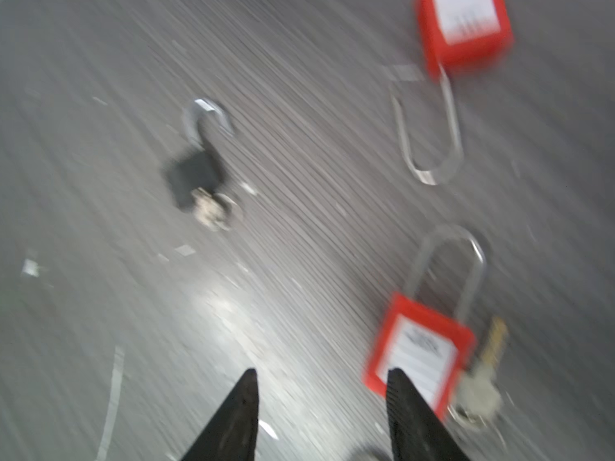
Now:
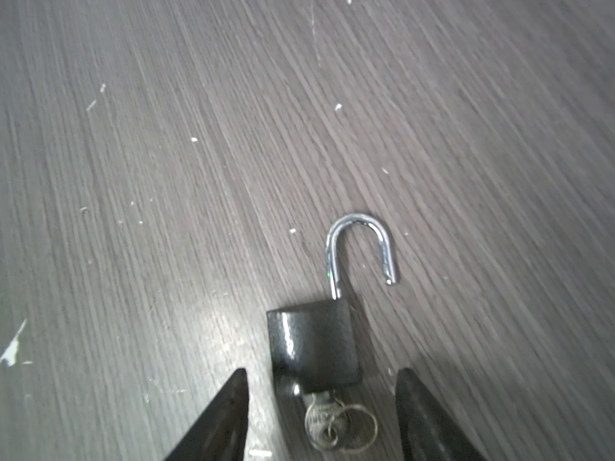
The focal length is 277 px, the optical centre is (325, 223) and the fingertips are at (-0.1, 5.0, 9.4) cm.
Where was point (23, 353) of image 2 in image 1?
[41, 267]
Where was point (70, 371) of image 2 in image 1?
[69, 260]
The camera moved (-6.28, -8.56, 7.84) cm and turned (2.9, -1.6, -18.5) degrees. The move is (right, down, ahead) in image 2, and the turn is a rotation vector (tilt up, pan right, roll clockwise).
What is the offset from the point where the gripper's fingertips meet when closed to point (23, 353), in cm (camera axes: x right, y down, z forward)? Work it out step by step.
In image 1: (41, 267)
Lens distortion: small
Without the rotation = (41, 267) rotated by (-2.9, 1.6, 18.5) degrees = (55, 191)
Parallax in y = 191 - 353 = -162 px
Pixels from centre = 191 - 223 = -32 px
Depth = (focal length * move down - pixels from centre * move ahead) / parallax = (277 * (-8.56) - (-32) * 7.84) / (-162) = (-2371.12 - (-250.88)) / (-162) = -2120.24 / (-162) = 13.1 cm
Right of the camera: about -14.3 cm
Down from the camera: about 5.8 cm
Offset = (right, down, depth) - fingertips = (-14.3, 5.8, 13.1) - (-0.1, 5.0, 9.4) = (-14.2, 0.8, 3.7) cm
Between the fingers? no
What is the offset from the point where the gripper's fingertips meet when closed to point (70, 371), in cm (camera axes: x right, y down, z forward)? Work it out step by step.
In image 1: (69, 260)
Lens distortion: small
Without the rotation = (69, 260) rotated by (-2.9, 1.6, 18.5) degrees = (82, 193)
Parallax in y = 193 - 371 = -178 px
Pixels from centre = 193 - 223 = -30 px
Depth = (focal length * move down - pixels from centre * move ahead) / parallax = (277 * (-8.56) - (-30) * 7.84) / (-178) = (-2371.12 - (-235.2)) / (-178) = -2135.92 / (-178) = 12.0 cm
Right of the camera: about -11.1 cm
Down from the camera: about 6.0 cm
Offset = (right, down, depth) - fingertips = (-11.1, 6.0, 12.0) - (-0.1, 5.0, 9.4) = (-11.0, 1.0, 2.6) cm
Between the fingers? no
